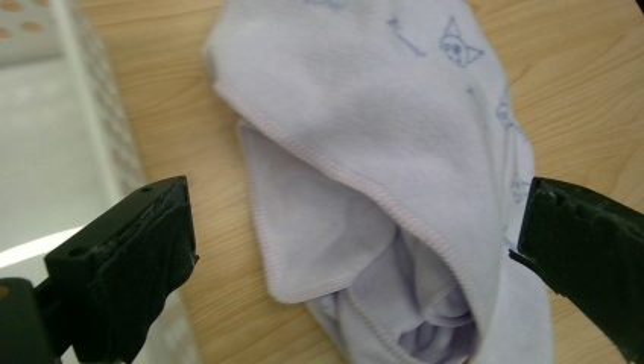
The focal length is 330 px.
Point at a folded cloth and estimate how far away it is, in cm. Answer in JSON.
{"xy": [380, 152], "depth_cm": 15.7}
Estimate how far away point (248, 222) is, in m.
0.203
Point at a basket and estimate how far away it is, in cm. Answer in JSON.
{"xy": [84, 97], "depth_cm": 12.0}
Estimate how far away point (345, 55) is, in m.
0.164
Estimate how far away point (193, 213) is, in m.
0.197
